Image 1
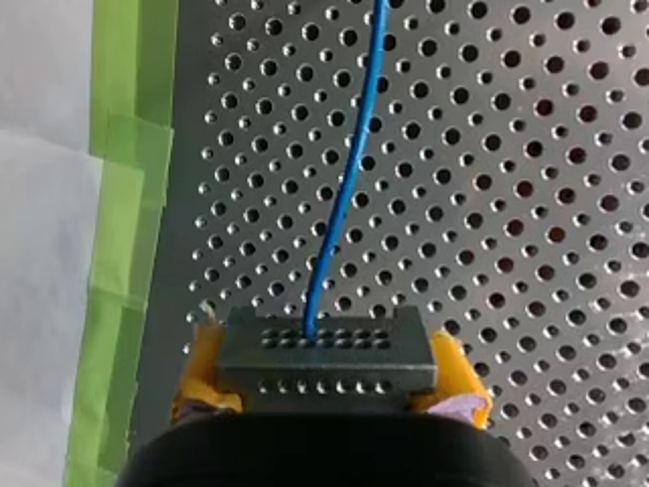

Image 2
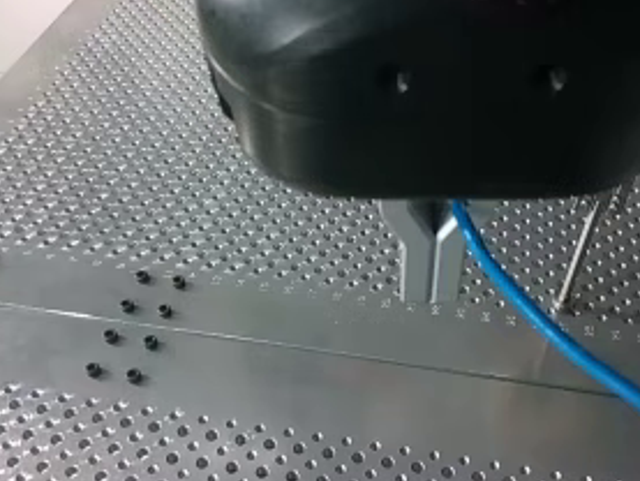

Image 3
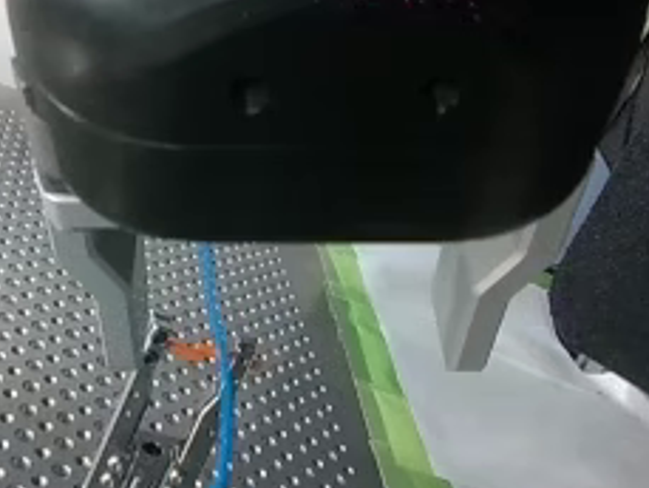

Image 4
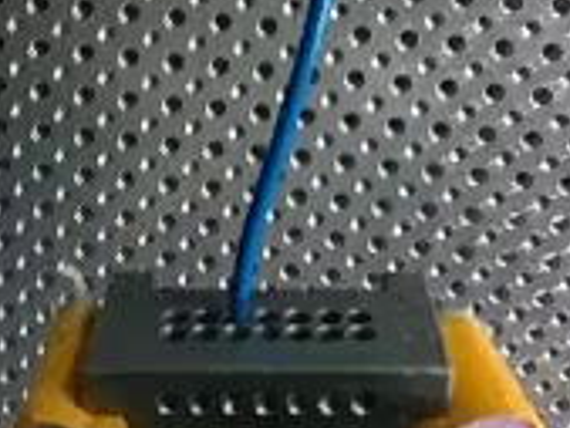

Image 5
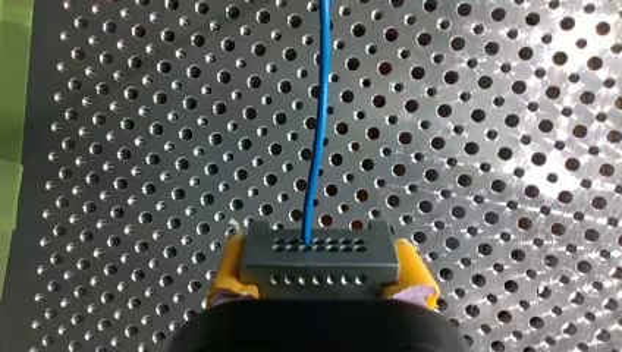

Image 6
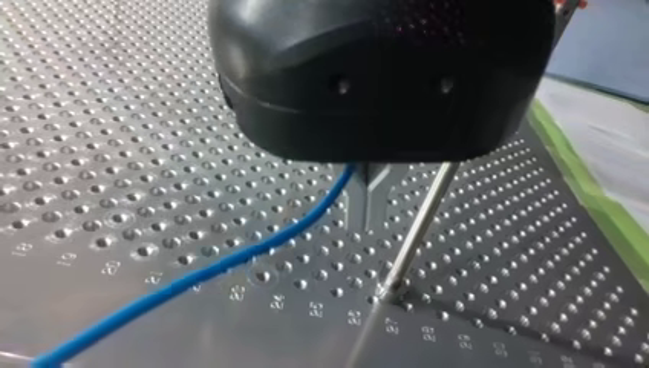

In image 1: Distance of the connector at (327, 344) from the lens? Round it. Maybe 13 centimeters.
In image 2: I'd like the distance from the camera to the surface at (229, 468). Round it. It's 47 centimeters away.
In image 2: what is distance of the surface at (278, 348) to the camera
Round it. 53 centimeters from the camera.
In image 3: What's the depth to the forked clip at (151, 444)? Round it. 25 centimeters from the camera.
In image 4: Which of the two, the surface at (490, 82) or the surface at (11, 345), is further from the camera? The surface at (11, 345), by depth.
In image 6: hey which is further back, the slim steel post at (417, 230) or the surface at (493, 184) The surface at (493, 184) is the more distant one.
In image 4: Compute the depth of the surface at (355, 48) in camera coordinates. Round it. Its depth is about 44 centimeters.
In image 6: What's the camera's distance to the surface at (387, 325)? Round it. 24 centimeters.
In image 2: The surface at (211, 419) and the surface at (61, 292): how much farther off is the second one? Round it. Estimated 8 centimeters.
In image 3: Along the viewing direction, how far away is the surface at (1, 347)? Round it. 46 centimeters, roughly.
